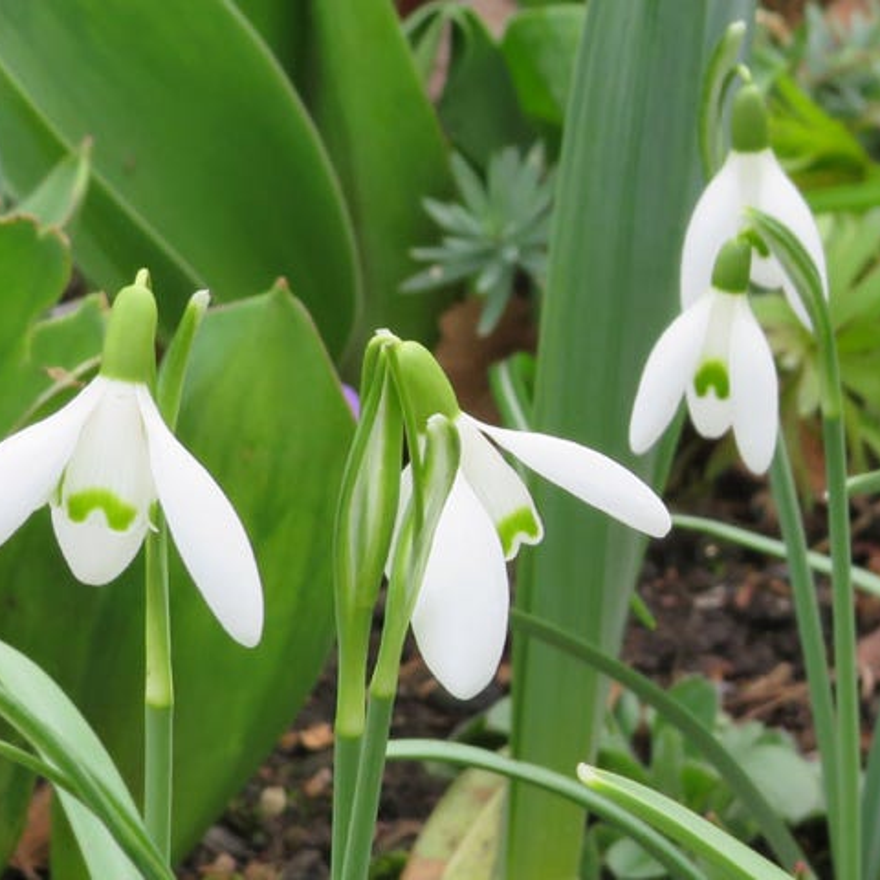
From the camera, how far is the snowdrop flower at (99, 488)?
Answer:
about 31.2 centimeters
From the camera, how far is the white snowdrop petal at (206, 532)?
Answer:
about 30.9 centimeters
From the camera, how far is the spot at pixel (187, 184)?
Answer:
about 52.5 centimeters
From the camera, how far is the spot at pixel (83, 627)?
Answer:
about 42.4 centimeters
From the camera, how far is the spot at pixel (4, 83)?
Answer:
about 51.8 centimeters
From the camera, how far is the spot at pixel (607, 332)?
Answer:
about 43.1 centimeters
